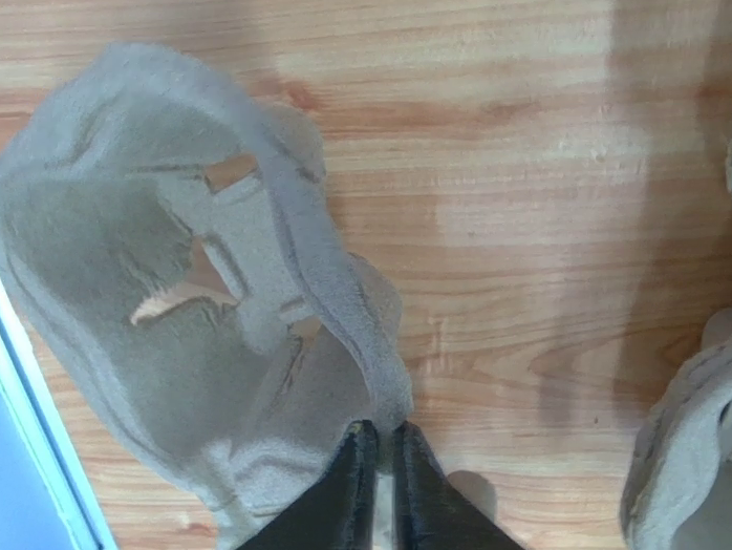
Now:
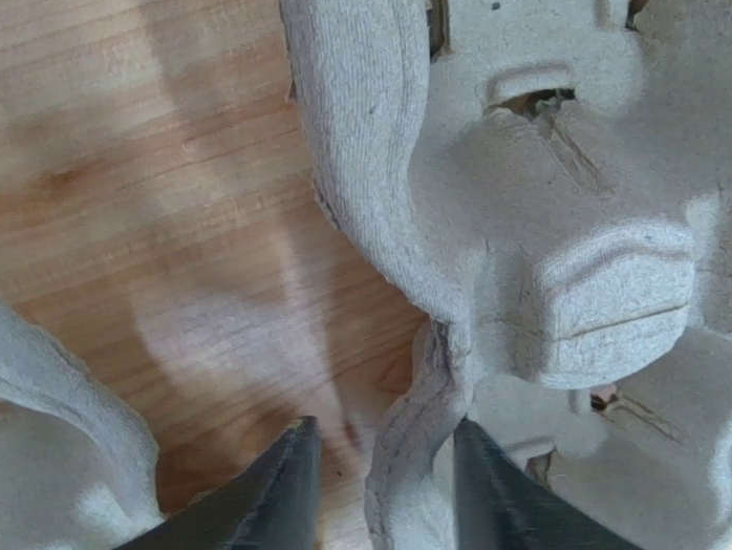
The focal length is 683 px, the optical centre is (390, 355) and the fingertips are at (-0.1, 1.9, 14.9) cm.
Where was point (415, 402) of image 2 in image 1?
out of view
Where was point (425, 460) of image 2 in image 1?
[724, 398]
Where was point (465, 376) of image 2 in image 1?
out of view
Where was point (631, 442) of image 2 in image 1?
out of view
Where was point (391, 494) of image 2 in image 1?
[681, 420]
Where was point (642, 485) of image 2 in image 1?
out of view
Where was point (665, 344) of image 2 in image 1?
out of view
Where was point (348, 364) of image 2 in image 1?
[644, 326]
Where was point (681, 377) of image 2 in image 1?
out of view
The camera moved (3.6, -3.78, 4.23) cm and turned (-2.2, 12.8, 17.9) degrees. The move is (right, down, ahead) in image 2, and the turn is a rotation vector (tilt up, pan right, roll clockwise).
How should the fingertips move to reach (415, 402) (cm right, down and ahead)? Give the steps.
In image 1: out of view, so can't triangulate
Depth ≈ 14.2 cm
Right of the camera = (x - centre x) · depth / focal length = (415 - 390) · 14.2 / 683 = 0.5 cm
Down from the camera = (y - centre y) · depth / focal length = (402 - 355) · 14.2 / 683 = 1.0 cm
Offset = (right, down, depth) - fingertips = (0.5, 1.0, 14.2) - (-0.1, 1.9, 14.9) = (0.6, -0.9, -0.7) cm
If I closed now, would that point be between the fingertips? maybe
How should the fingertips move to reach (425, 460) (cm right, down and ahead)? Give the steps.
In image 1: (724, 398)
Lens distortion: small
Corrected for the turn = (724, 398) rotated by (2.2, -12.8, -17.9) degrees = (547, 296)
Shift in y = 296 - 460 = -164 px
Pixels from centre = 296 - 355 = -59 px
Depth = (focal length · move down - pixels from centre · move ahead) / shift = (683 · (-3.78) - (-59) · 4.23) / (-164) = (-2581.74 - (-249.57)) / (-164) = -2332.17 / (-164) = 14.2 cm
Right of the camera = (x - centre x) · depth / focal length = (425 - 390) · 14.2 / 683 = 0.7 cm
Down from the camera = (y - centre y) · depth / focal length = (460 - 355) · 14.2 / 683 = 2.2 cm
Offset = (right, down, depth) - fingertips = (0.7, 2.2, 14.2) - (-0.1, 1.9, 14.9) = (0.8, 0.3, -0.7) cm
If I closed now, would that point be between the fingertips? yes
